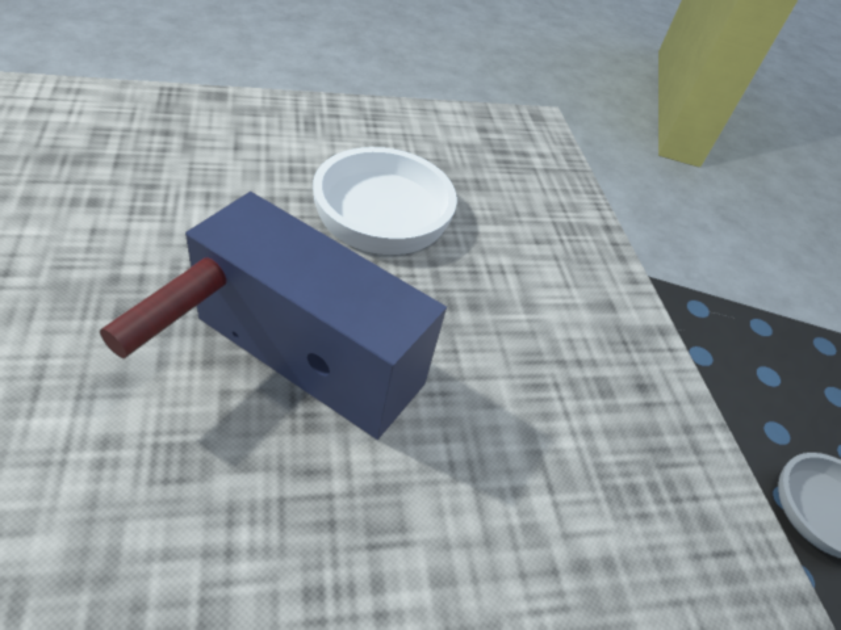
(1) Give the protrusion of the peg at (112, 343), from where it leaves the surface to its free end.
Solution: 52 millimeters
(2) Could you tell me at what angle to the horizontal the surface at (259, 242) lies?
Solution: 0 deg
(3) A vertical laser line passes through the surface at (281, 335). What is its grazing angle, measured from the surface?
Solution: 0 deg
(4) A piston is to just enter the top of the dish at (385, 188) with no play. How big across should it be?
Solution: 75 millimeters
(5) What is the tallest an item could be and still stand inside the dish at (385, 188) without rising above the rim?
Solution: 14 millimeters
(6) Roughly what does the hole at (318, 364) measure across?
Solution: 12 millimeters
